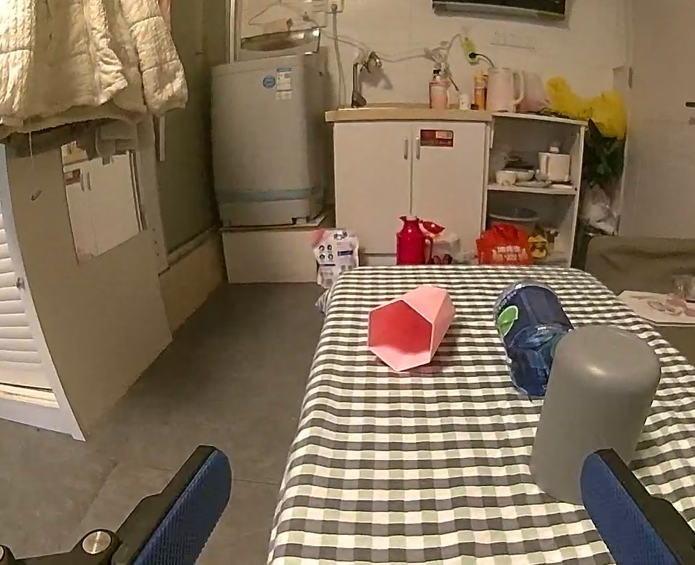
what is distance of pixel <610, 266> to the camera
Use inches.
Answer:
40.0 inches
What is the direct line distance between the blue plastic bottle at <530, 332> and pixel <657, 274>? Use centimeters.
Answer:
98.6 centimeters
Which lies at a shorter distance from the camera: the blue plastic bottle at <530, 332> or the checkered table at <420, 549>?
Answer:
the checkered table
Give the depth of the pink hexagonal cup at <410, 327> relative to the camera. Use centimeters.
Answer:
40.0 centimeters
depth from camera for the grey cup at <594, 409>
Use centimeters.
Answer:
19.9 centimeters
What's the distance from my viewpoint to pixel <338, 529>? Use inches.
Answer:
8.8 inches
